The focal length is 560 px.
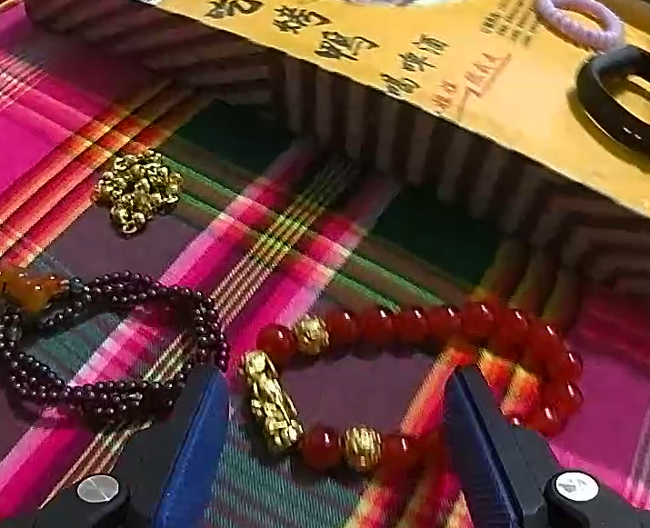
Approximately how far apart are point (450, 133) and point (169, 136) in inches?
3.77

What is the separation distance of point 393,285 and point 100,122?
0.119 m

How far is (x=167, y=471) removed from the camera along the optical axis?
0.274 ft

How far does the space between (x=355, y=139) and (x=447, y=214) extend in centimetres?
3.8

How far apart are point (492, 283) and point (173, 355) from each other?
93mm

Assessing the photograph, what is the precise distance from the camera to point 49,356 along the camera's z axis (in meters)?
0.133

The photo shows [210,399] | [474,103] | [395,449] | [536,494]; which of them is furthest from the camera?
[474,103]

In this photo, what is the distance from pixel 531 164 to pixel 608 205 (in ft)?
0.081

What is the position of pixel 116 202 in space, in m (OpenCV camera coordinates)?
(-0.064, -0.019, 0.163)

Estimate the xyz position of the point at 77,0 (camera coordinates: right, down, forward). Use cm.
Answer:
(-10.0, -10.5, 19.1)

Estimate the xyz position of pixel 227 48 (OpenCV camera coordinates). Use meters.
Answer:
(-0.032, -0.069, 0.169)

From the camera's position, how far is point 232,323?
145 mm

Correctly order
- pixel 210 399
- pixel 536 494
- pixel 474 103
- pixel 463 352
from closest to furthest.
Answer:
pixel 536 494, pixel 210 399, pixel 463 352, pixel 474 103

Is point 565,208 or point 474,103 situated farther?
point 474,103

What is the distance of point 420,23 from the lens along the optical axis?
9.25 inches

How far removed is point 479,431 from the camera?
95 millimetres

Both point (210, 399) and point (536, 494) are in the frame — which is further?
point (210, 399)

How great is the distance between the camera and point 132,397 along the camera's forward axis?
0.422ft

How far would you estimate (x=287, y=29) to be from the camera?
0.222 m

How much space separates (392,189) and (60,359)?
113 mm

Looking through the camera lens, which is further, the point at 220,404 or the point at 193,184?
the point at 193,184

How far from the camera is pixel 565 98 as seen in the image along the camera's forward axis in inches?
8.46

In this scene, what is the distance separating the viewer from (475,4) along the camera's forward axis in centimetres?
25.5
